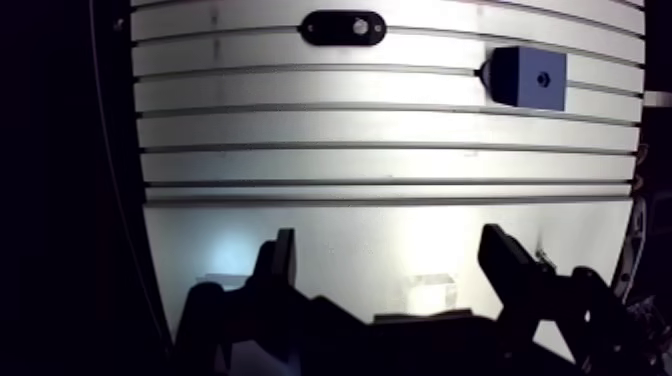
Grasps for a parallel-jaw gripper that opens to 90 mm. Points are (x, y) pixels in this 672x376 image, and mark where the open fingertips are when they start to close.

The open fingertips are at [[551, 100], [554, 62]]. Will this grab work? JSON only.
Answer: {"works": false, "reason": "too_narrow"}

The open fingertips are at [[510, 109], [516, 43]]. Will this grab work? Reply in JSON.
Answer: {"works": true}

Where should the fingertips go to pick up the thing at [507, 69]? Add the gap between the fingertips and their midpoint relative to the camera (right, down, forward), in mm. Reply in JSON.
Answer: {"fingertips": [[522, 112], [526, 43]], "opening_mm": 90, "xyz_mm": [258, -145, 423]}

